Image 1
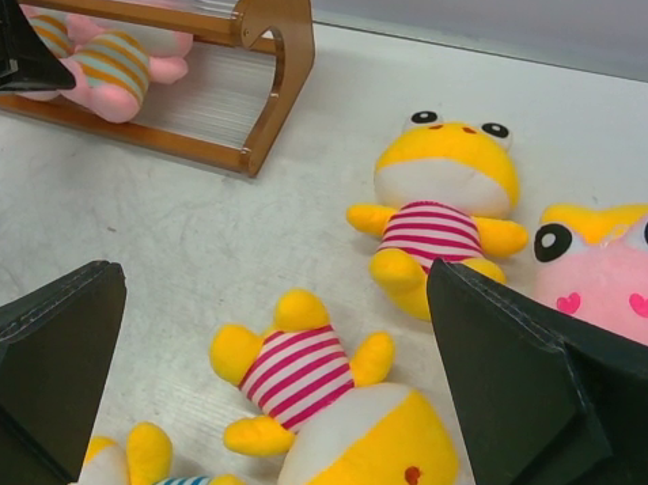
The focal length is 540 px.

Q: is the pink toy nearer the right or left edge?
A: right
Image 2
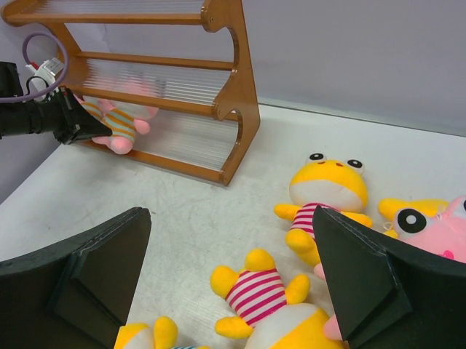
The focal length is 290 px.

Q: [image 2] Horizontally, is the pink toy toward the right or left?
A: right
